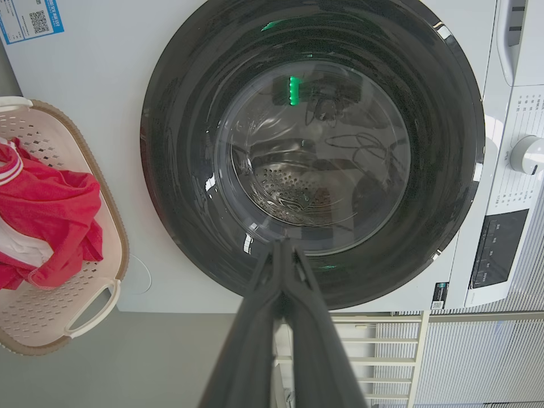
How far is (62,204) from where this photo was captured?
0.317 m

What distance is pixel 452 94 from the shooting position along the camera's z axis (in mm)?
308

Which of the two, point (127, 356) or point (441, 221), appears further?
point (127, 356)

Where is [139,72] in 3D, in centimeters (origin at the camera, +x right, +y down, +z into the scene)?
(-17.7, -17.5, 37.4)

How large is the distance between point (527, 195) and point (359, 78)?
0.308m

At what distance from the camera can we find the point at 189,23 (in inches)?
12.61

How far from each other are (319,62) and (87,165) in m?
0.348

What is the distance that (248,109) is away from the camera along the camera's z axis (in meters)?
0.397

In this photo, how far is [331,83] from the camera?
0.369 m

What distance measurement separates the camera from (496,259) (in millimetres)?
440

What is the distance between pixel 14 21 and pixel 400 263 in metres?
0.638

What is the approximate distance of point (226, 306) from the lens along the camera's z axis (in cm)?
53.6

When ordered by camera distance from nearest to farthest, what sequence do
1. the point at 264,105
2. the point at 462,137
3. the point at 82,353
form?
the point at 462,137 < the point at 264,105 < the point at 82,353

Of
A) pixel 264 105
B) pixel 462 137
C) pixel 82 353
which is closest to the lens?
pixel 462 137

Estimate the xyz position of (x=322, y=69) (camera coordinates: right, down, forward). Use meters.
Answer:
(0.065, -0.176, 0.359)

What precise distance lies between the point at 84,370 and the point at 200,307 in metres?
0.231

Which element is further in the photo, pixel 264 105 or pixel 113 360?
pixel 113 360

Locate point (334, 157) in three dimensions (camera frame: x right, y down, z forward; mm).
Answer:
(94, -69, 415)

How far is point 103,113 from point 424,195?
18.45 inches

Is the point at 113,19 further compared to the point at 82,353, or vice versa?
the point at 82,353

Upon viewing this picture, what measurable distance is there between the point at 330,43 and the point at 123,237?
42.1cm

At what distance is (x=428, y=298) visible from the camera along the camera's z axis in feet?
1.567

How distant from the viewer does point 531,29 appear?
0.958 feet
